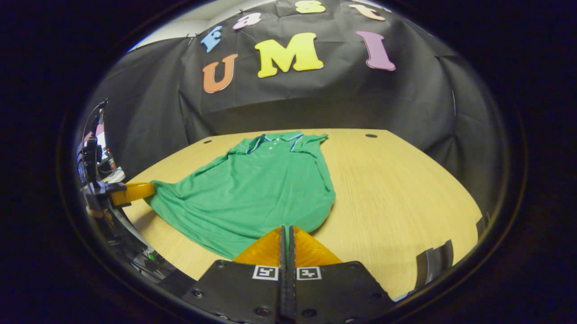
How far does the camera sit from the surface at 193,123 (inches)?
Approx. 33.2 inches

Tell me which of the surface at 288,219 and the collar at 274,137 is more distant from the lens.
The collar at 274,137

distance from camera to the surface at 282,228 (inches)?
Approx. 5.2 inches

How far back from the lens is the surface at 343,231 (inches)?
Approx. 6.7 inches

Report the point-to-point distance between the collar at 274,137 and the surface at 282,228. Measure in inches.
Approx. 19.7 inches

Estimate how far from the lens the surface at 220,254 is. Measure in inches.
Approx. 5.6 inches

Which has the lower depth value, the surface at 248,129 or the surface at 377,181?
The surface at 377,181

